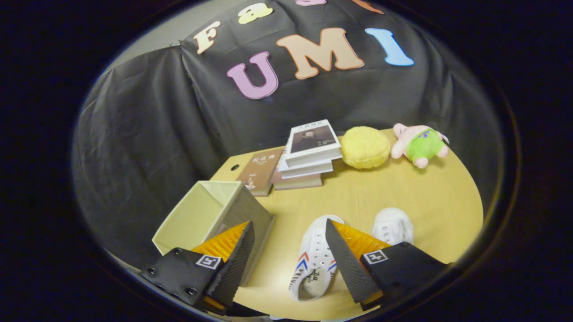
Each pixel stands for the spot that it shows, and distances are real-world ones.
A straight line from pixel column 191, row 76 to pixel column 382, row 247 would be 128.5cm long.
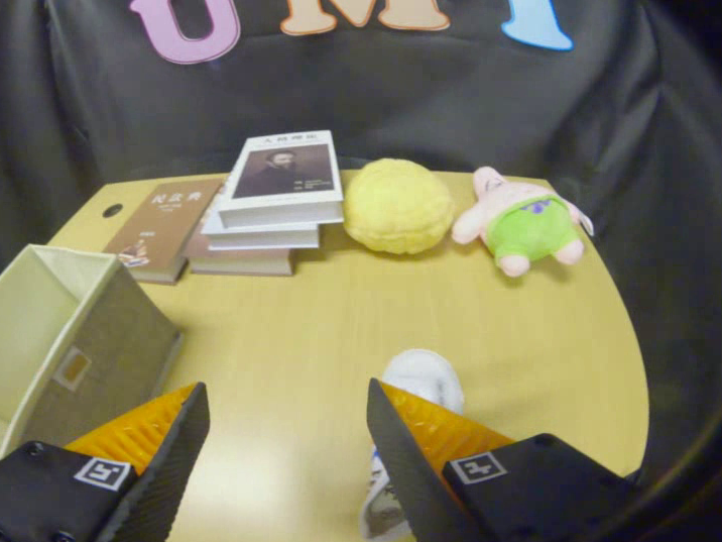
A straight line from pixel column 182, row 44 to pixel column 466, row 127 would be 73.3cm long.
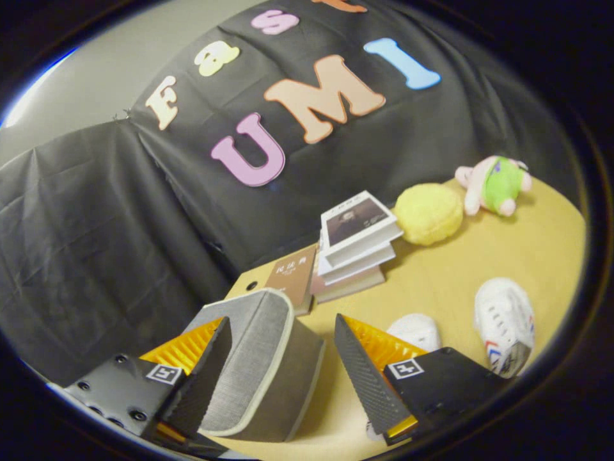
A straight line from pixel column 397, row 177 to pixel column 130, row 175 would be 122.9cm long.
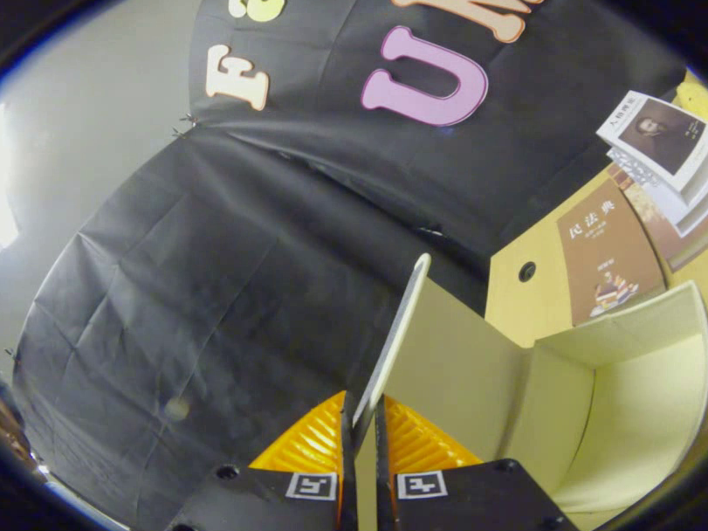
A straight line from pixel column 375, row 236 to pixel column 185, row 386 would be 71.3cm long.
